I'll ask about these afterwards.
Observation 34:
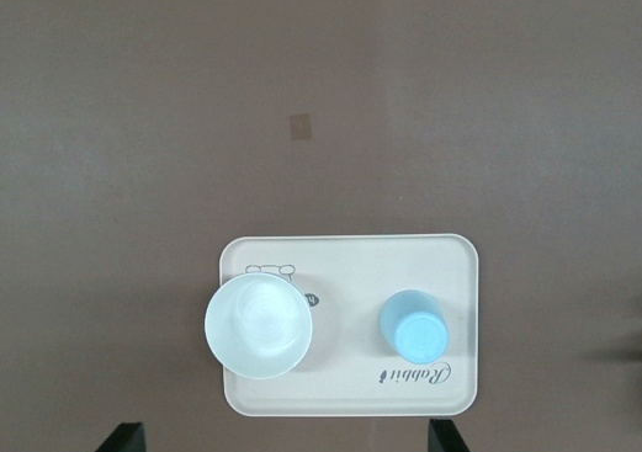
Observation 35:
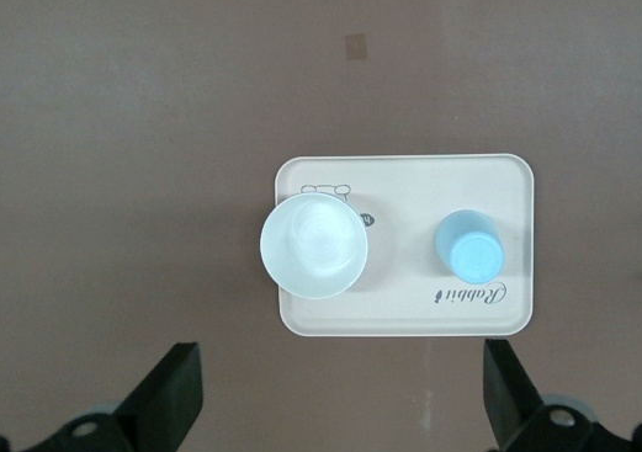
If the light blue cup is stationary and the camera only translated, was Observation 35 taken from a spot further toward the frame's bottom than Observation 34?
yes
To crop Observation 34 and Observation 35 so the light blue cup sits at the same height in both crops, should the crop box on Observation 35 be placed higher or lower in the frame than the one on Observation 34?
higher
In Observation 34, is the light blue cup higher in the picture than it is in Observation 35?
no
